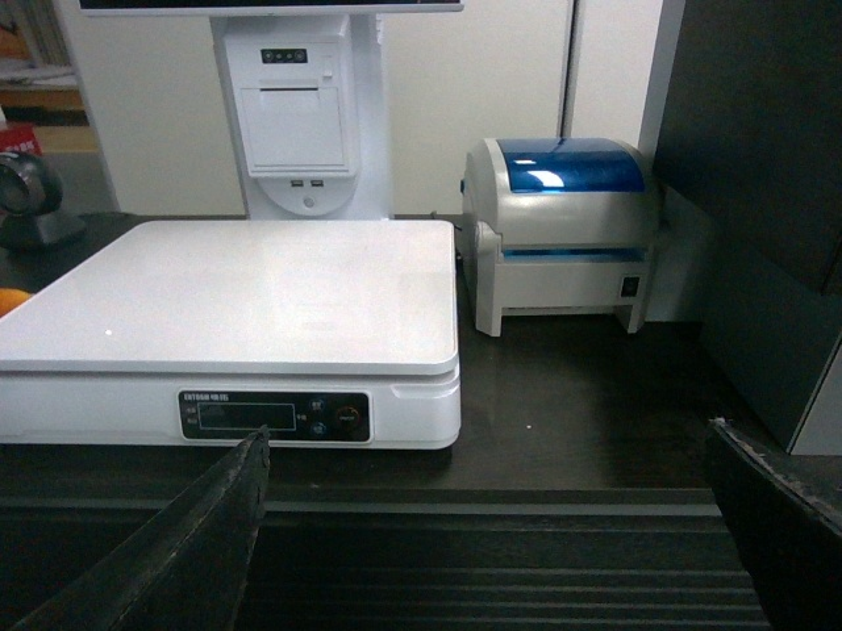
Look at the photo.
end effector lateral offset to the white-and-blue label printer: 10.3 cm right
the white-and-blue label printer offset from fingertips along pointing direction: 39.4 cm
